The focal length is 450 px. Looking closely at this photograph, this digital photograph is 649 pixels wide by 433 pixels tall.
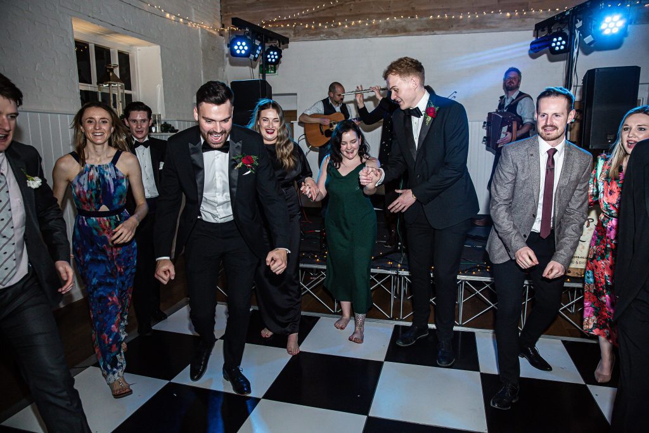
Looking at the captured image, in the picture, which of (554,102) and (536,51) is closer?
(554,102)

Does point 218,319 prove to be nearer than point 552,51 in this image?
Yes

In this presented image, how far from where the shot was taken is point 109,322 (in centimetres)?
236

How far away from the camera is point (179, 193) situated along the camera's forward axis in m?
2.26

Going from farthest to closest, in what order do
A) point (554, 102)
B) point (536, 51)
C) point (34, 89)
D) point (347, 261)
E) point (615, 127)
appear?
point (536, 51) → point (615, 127) → point (34, 89) → point (347, 261) → point (554, 102)

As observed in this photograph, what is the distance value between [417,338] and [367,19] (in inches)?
205

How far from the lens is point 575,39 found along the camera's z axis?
5.52m

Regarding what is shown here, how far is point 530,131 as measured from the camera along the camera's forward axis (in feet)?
17.8

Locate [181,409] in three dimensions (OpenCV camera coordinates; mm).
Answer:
(-725, 981, 2270)

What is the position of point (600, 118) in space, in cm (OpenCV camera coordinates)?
(302, -107, 489)

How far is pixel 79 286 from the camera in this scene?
3996 millimetres

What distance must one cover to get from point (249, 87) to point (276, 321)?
4.11 metres

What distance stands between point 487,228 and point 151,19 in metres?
4.80

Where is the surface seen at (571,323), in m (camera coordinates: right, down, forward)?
(1.78, 0.77, 3.22)

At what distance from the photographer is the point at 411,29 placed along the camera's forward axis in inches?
256

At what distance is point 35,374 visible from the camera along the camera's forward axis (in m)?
1.56

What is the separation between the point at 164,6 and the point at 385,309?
187 inches

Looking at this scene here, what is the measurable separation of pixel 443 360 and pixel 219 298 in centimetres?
208

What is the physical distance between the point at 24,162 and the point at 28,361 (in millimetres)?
742

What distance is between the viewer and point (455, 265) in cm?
264

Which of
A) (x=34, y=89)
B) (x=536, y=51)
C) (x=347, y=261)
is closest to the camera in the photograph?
(x=347, y=261)

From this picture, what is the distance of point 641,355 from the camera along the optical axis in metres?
1.51

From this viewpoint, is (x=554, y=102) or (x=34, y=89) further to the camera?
(x=34, y=89)
